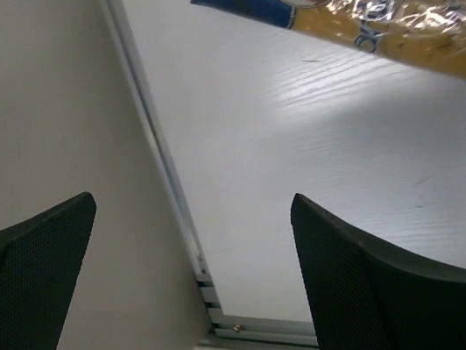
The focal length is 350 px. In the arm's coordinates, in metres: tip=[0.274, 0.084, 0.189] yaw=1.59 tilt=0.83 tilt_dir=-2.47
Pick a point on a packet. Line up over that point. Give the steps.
Packet: at (406, 4)
Where the gripper would land: (315, 134)
Error right in the picture ≈ 0.060 m
Error up in the picture ≈ 0.094 m
Picture right, in the arm's axes = (cos(yaw), sin(yaw)) = (cos(1.59), sin(1.59)) = (-0.019, 1.000)
Picture up, in the arm's axes = (-sin(yaw), cos(yaw)) = (-1.000, -0.019)
Move = error right × picture right + error up × picture up = 0.060 × (-0.019, 1.000) + 0.094 × (-1.000, -0.019) = (-0.095, 0.058) m
Target = tip + move = (0.274, 0.084) + (-0.095, 0.058) = (0.179, 0.142) m
Length of the move = √((-0.095)² + 0.058²) = 0.111 m
Lined up before the move (within 0.02 m)? 0.111 ≥ 0.02, so no
